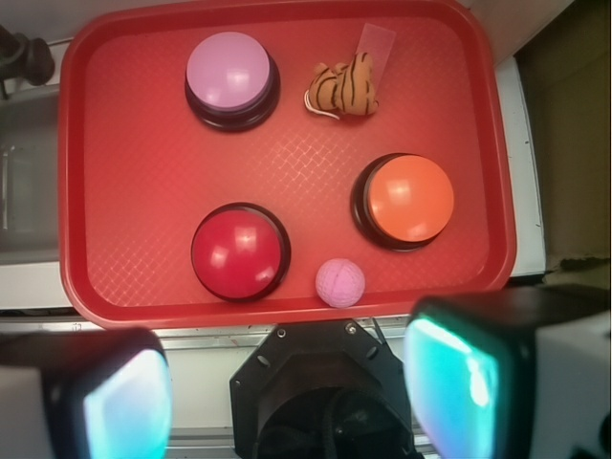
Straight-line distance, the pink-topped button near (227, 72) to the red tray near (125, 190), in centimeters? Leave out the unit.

14.1

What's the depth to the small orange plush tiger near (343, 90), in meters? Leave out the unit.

0.262

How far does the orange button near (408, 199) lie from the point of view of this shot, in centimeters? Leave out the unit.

25.6

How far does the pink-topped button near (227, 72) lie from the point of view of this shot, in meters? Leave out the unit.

0.258

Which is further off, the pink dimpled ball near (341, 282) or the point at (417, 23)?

point at (417, 23)

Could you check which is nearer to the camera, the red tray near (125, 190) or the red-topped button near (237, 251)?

red-topped button

